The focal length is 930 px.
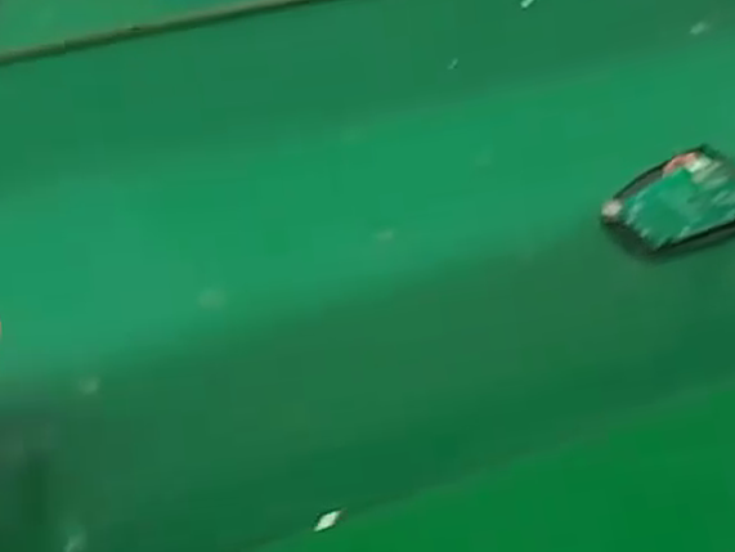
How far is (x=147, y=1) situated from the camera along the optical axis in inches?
27.08

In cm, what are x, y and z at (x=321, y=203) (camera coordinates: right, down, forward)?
(-2.8, -4.4, 57.6)

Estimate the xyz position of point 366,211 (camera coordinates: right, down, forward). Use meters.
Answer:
(-0.001, -0.039, 0.568)

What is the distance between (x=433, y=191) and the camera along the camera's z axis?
1.854 feet

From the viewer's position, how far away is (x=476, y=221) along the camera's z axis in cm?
54.6

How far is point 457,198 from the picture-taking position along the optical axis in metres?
0.557

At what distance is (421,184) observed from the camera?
570 millimetres

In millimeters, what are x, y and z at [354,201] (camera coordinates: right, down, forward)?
(-8, -46, 574)

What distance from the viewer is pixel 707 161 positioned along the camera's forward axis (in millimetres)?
547

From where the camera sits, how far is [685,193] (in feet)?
1.740

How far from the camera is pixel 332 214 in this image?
57.1 cm
